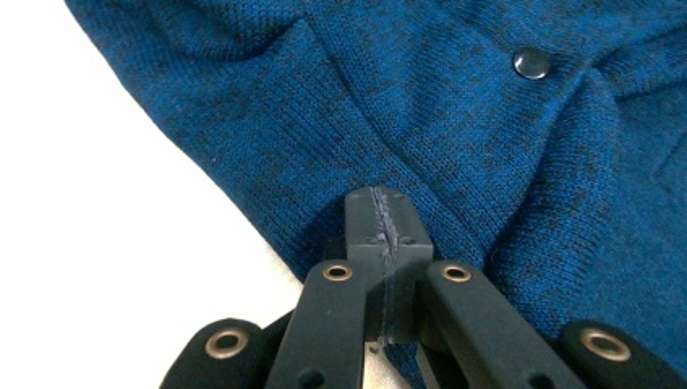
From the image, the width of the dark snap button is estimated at 1.5 cm.
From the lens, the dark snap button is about 13.6 cm away.
